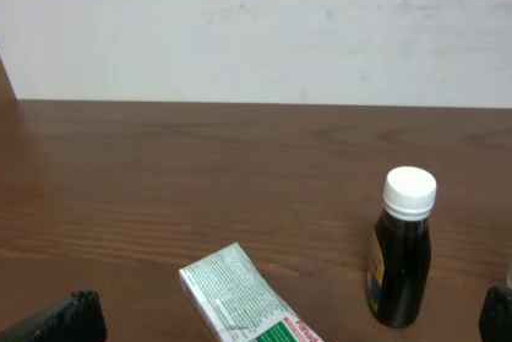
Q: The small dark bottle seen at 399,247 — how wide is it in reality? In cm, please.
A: 3.7 cm
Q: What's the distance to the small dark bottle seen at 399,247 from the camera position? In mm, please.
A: 242 mm
